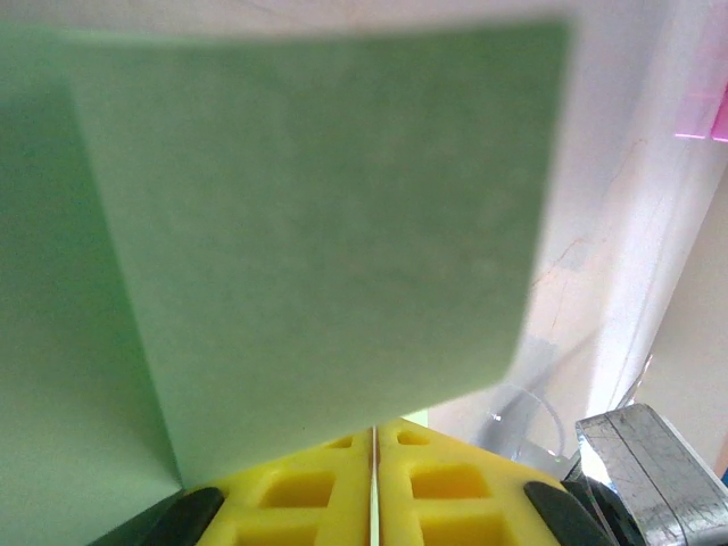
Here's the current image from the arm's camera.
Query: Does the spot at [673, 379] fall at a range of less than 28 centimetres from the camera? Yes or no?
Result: no
